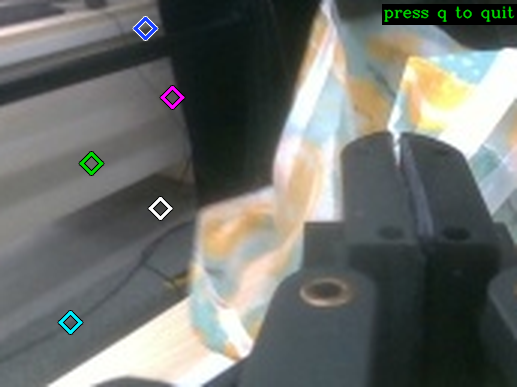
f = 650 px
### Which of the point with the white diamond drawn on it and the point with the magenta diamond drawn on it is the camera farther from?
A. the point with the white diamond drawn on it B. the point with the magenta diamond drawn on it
A

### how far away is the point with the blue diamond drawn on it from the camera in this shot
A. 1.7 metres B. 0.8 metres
A

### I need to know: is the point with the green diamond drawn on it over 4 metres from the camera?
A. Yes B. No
B

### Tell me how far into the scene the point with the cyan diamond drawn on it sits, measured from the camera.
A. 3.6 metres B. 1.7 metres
B

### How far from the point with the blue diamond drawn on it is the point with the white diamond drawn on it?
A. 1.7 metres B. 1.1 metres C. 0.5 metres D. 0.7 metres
D

